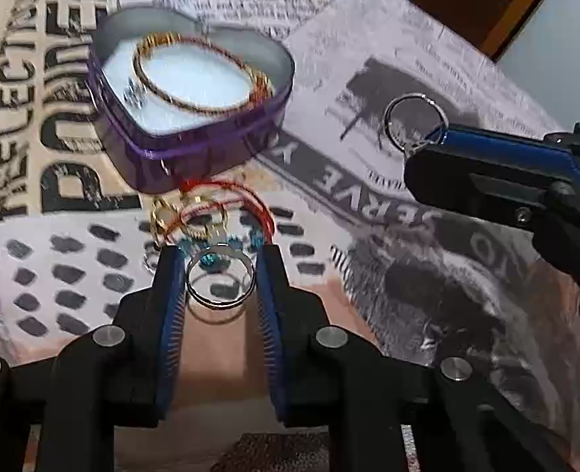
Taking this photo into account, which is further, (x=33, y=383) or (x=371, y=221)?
(x=371, y=221)

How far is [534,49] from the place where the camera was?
3.196 feet

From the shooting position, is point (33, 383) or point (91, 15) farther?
point (91, 15)

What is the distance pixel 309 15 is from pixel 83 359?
27.8 cm

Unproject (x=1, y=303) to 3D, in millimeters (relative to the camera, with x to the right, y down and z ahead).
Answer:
(-98, 29, 116)

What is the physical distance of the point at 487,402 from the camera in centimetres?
6.8

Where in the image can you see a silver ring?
(220, 285)

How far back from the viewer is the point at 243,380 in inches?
4.96

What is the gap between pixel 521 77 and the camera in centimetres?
104.8

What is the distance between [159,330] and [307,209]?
109 mm

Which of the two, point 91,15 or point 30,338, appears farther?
point 91,15

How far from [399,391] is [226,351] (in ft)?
0.234

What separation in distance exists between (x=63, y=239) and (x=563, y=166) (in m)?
0.175

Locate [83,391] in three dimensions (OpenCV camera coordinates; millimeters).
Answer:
(-35, 30, 63)

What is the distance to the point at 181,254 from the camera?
0.379 ft

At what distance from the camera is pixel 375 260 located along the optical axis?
0.172 meters

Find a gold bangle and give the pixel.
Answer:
(202, 77)

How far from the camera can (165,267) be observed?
0.352 feet

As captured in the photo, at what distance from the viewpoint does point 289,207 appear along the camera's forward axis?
180mm
